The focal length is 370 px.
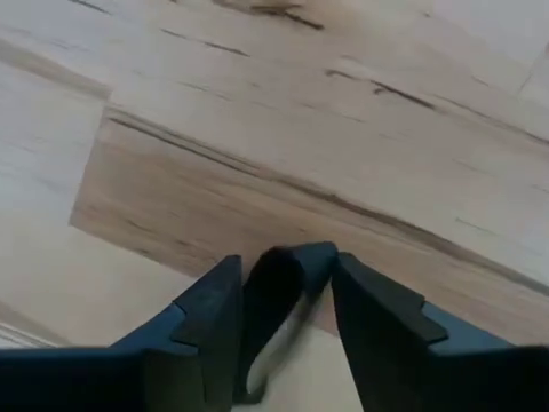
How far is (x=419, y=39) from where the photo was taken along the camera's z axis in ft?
0.321

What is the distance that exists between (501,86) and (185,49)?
3.34 inches

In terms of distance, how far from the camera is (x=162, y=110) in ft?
0.336

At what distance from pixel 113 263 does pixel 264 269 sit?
0.048 metres

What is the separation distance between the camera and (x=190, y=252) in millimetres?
115

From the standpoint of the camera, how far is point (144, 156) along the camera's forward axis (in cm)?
10.6

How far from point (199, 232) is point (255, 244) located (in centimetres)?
1.8

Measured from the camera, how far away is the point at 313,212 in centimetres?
11.1

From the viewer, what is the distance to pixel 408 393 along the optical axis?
6.4 centimetres

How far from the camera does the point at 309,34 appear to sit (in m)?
0.097

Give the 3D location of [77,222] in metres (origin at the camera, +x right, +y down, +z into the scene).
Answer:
(-0.061, 0.005, 0.112)

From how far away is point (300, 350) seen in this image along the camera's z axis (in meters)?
0.126

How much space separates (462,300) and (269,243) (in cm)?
6.4

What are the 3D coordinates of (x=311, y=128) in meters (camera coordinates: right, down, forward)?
(0.010, -0.021, 0.104)
